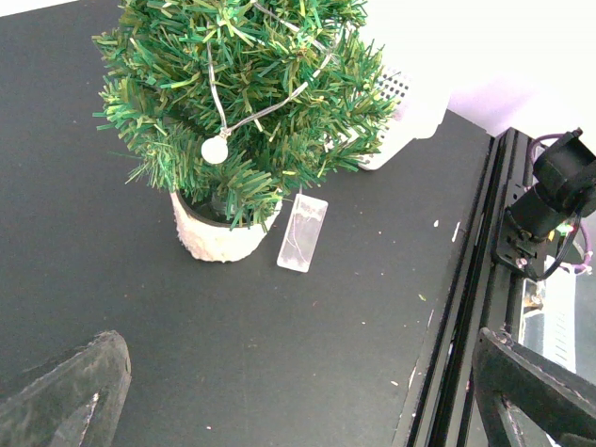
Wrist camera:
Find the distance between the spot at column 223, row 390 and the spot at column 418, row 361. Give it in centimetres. 19.3 centimeters.
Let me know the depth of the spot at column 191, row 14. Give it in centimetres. 19.0 centimeters.
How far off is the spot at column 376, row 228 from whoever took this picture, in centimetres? 46.4 centimeters.
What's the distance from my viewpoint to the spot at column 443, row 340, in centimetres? 39.7 centimeters.
